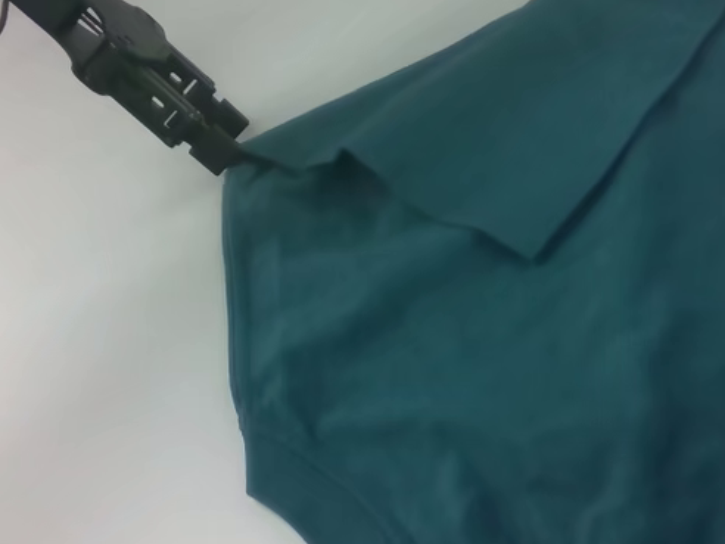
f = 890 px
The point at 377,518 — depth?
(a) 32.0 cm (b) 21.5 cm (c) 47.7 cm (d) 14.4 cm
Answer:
(a)
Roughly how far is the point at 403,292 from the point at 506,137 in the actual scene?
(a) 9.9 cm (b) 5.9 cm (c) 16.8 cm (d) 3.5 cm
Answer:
(a)
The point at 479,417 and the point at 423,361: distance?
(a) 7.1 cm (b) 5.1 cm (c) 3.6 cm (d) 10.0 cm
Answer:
(c)
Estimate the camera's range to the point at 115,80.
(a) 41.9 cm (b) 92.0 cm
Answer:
(a)
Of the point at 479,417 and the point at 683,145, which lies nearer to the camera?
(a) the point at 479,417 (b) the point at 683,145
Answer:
(a)
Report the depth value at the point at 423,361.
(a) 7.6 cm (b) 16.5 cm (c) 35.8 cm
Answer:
(c)
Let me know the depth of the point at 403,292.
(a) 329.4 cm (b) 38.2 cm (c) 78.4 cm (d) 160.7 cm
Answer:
(b)
